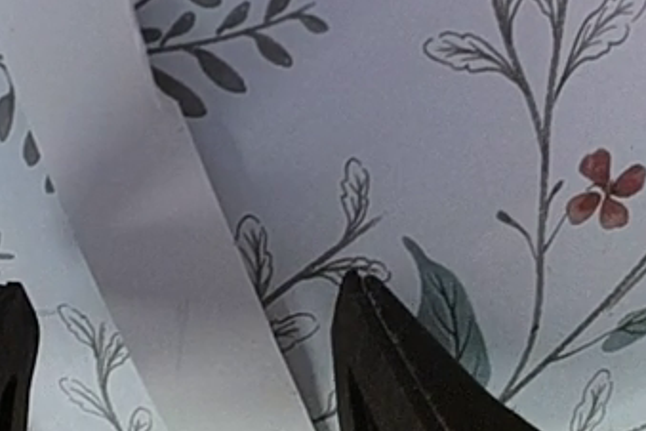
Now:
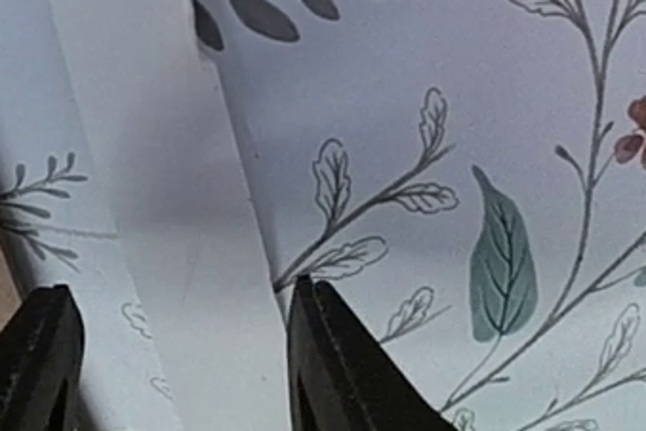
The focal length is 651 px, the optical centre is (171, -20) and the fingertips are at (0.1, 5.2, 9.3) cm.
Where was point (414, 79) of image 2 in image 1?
[330, 149]
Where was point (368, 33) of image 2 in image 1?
[278, 104]
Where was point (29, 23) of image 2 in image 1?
out of view
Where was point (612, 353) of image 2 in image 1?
[583, 422]
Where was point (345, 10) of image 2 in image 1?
[252, 81]
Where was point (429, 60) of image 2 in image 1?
[346, 128]
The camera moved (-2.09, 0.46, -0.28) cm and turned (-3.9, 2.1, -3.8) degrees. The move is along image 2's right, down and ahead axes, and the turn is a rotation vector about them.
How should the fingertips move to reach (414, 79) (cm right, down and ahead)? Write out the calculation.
Match in image 1: (330, 149)
Lens distortion: too large to triangulate
Estimated depth ≈ 10.3 cm
Right of the camera ≈ 4.1 cm
Down from the camera ≈ 1.6 cm
Offset = (right, down, depth) - fingertips = (4.1, 1.6, 10.3) - (0.1, 5.2, 9.3) = (4.0, -3.6, 1.0) cm
Would closing now pinch that exact spot? no
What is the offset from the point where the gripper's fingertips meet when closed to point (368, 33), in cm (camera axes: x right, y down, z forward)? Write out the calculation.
Match in image 1: (278, 104)
Lens distortion: small
Corrected for the turn = (278, 104) rotated by (3.9, -2.1, 3.8) degrees = (246, 64)
Shift in x = 246 - 368 = -122 px
Pixels from centre = 246 - 171 = 75 px
Depth = (focal length × move right - pixels from centre × move ahead) / shift = (651 × (-2.09) - 75 × (-0.28)) / (-122) = (-1360.59 - (-21)) / (-122) = -1339.59 / (-122) = 11.0 cm
Right of the camera ≈ 3.5 cm
Down from the camera ≈ 0.9 cm
Offset = (right, down, depth) - fingertips = (3.5, 0.9, 11.0) - (0.1, 5.2, 9.3) = (3.4, -4.3, 1.7) cm
Would closing now pinch that exact spot? no
